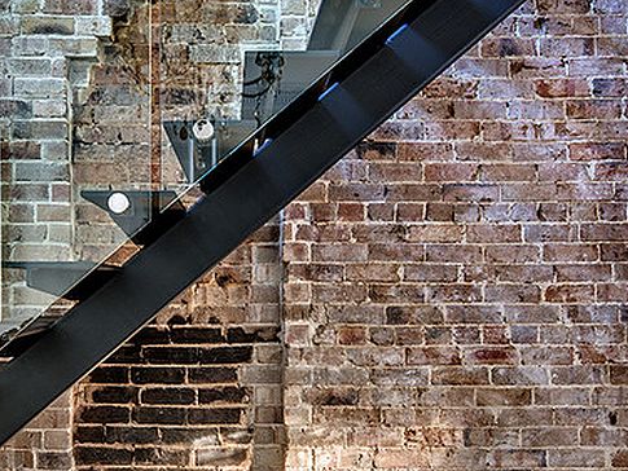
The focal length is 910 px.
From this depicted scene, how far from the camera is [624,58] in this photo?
355 centimetres

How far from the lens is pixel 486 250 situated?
3509 millimetres

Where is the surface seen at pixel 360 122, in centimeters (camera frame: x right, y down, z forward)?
(13, -32, 260)

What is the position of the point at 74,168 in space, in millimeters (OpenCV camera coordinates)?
(-613, -169, 2269)

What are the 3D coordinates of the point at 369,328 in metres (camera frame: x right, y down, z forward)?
(0.20, 0.35, 3.47)

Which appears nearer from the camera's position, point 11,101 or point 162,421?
point 11,101

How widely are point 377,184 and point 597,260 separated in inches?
34.7

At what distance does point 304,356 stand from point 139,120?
1.42 meters

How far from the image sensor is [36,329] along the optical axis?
2.38m

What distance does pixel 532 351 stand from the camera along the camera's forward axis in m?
3.52

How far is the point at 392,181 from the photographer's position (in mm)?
3483

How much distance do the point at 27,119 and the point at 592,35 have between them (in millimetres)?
2246

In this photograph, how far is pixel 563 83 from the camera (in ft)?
11.6

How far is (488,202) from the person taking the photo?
3.51 m

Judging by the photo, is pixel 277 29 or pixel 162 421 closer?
pixel 277 29

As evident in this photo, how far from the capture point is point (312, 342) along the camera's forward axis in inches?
136

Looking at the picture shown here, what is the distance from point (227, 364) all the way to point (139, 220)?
4.13ft

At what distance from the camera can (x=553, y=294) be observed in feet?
11.6

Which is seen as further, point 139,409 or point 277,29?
point 139,409

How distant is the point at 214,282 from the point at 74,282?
3.92 ft

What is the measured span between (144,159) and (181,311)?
1236mm
